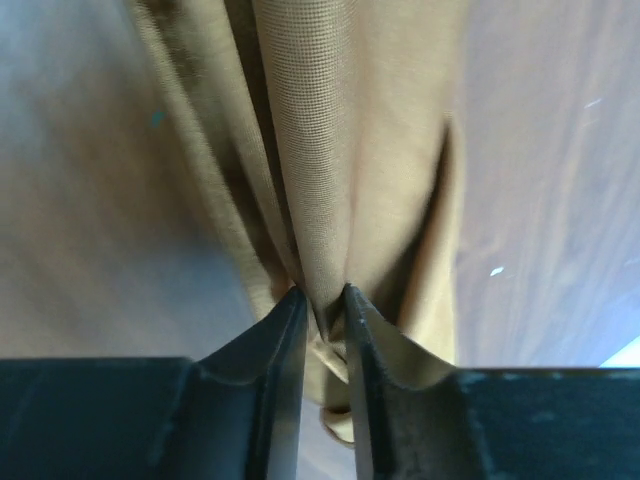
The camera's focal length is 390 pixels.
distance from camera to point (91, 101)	0.10 meters
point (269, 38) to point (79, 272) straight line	0.09 meters
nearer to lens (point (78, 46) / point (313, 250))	point (78, 46)
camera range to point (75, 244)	0.11 meters
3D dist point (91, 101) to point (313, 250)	0.07 meters
